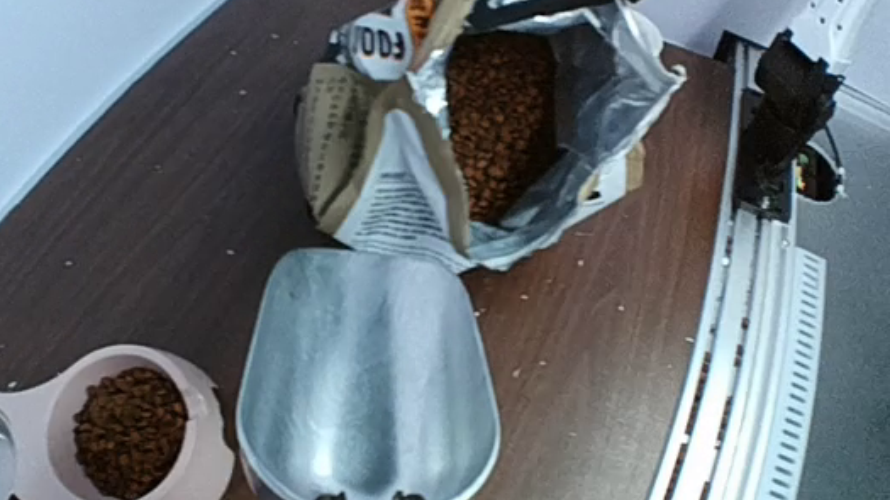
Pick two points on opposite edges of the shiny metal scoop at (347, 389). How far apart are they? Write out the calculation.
Actual span ≈ 5.6 cm
Edge pixels: (241, 393), (492, 385)
Span in the image = √((492 - 241)² + (393 - 385)²) = 251 px
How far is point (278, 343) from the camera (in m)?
0.129
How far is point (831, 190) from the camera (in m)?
0.492
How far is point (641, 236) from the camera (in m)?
0.492
